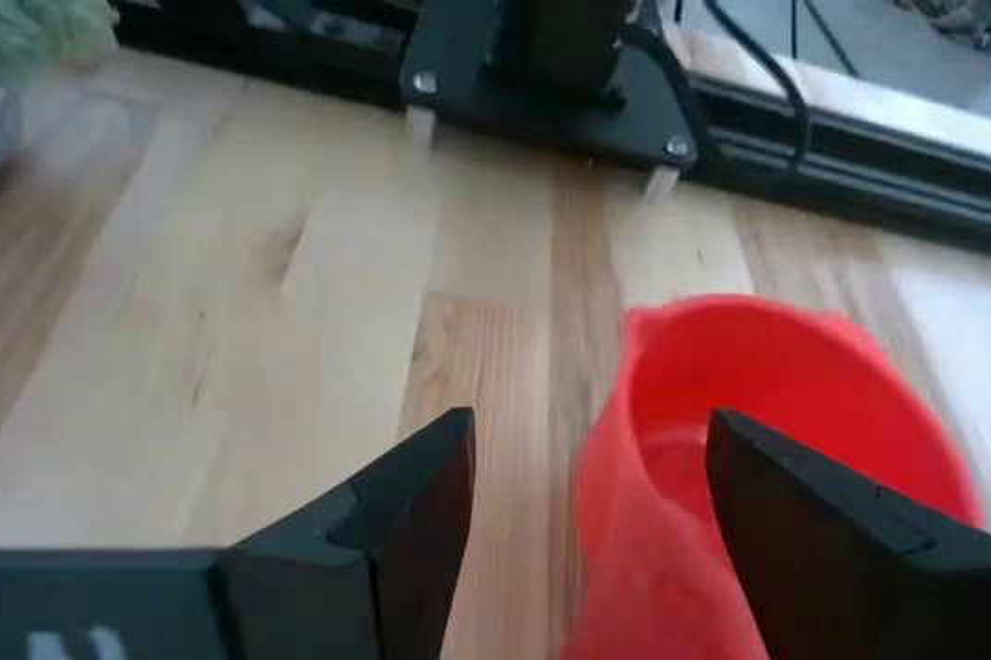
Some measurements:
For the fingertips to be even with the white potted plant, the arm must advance 0.058 m.
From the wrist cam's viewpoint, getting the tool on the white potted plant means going up.
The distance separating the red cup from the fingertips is 0.080 m.
